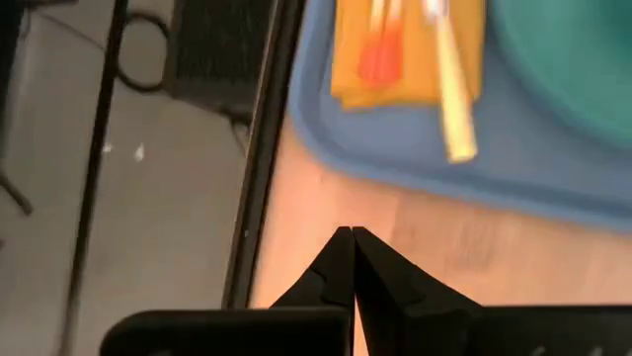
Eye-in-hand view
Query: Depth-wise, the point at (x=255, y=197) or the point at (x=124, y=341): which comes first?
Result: The point at (x=124, y=341).
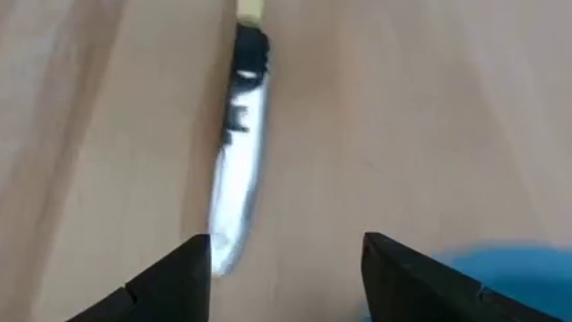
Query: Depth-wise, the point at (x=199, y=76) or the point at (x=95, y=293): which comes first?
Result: The point at (x=95, y=293).
